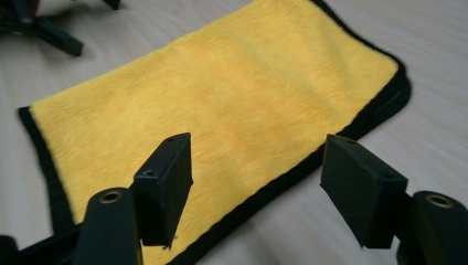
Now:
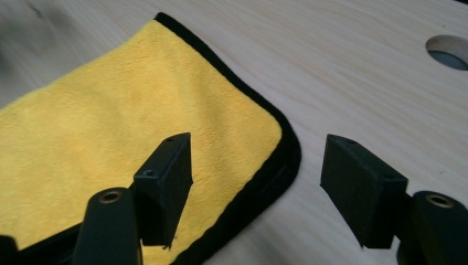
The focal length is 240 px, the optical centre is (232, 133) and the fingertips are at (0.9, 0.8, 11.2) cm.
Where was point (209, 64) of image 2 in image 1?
[328, 17]
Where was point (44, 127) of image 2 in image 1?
[199, 59]
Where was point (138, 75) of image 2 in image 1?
[263, 27]
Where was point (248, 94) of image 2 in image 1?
[363, 41]
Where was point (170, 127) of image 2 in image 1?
[300, 62]
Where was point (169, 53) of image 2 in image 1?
[292, 9]
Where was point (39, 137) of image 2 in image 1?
[196, 65]
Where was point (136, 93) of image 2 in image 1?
[264, 39]
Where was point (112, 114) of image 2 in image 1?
[251, 51]
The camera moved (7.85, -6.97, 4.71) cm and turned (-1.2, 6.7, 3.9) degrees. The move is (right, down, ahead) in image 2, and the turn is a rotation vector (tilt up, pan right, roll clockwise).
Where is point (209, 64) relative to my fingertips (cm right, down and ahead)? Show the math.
Same point in image 1: (328, 17)
Lens distortion: small
Without the rotation = (328, 17) rotated by (1.2, -6.7, -3.9) degrees = (290, 10)
Shift in x = 290 - 209 = 81 px
Pixels from centre = 290 - 232 = 58 px
Depth = (focal length * move right - pixels from centre * move ahead) / shift = (240 * 7.85 - 58 * 4.71) / 81 = (1884 - 273.18) / 81 = 1610.82 / 81 = 19.9 cm
Right of the camera = (x - centre x) * depth / focal length = (209 - 232) * 19.9 / 240 = -1.9 cm
Down from the camera = (y - centre y) * depth / focal length = (64 - 133) * 19.9 / 240 = -5.7 cm
Offset = (right, down, depth) - fingertips = (-1.9, -5.7, 19.9) - (0.9, 0.8, 11.2) = (-2.8, -6.5, 8.7) cm
Between the fingers? no
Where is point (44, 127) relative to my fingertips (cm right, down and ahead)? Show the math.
Same point in image 1: (199, 59)
Lens distortion: small
Without the rotation = (199, 59) rotated by (1.2, -6.7, -3.9) degrees = (164, 55)
Shift in x = 164 - 44 = 120 px
Pixels from centre = 164 - 232 = -68 px
Depth = (focal length * move right - pixels from centre * move ahead) / shift = (240 * 7.85 - (-68) * 4.71) / 120 = (1884 - (-320.28)) / 120 = 2204.28 / 120 = 18.4 cm
Right of the camera ~ -14.6 cm
Down from the camera ~ -0.4 cm
Offset = (right, down, depth) - fingertips = (-14.6, -0.4, 18.4) - (0.9, 0.8, 11.2) = (-15.5, -1.2, 7.2) cm
Between the fingers? no
